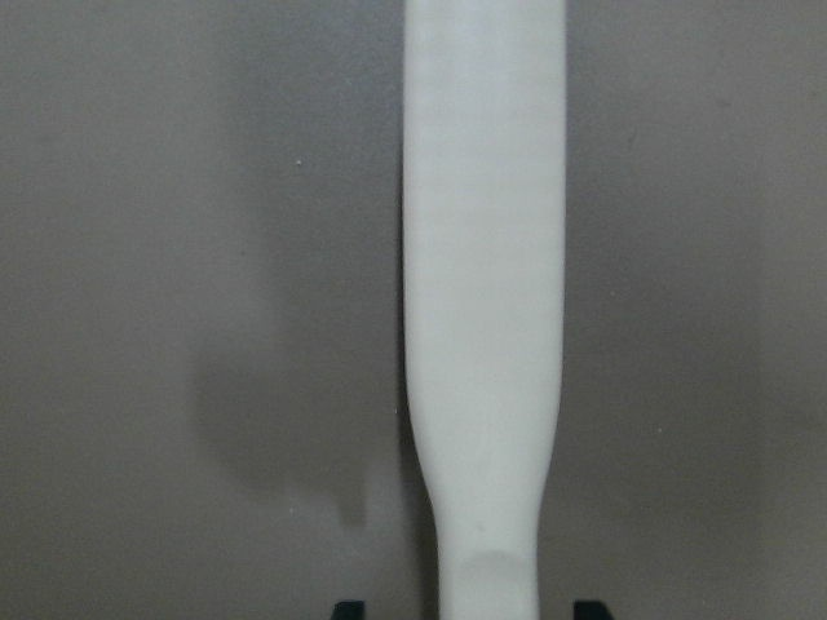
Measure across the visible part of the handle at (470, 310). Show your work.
Physical size: about 4.3 cm
Edges: (405, 310), (564, 310)
Size in the image = 564 - 405 = 159 px
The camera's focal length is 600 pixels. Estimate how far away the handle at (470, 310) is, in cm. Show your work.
Distance from the camera = focal length * physical size / size in the image = 600 * 4.3 / 159 = 16.2 cm
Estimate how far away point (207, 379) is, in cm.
19.8
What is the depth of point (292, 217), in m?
0.198
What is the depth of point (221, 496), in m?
0.199
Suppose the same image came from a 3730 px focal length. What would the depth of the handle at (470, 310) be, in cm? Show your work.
Distance from the camera = focal length * physical size / size in the image = 3730 * 4.3 / 159 = 100.9 cm
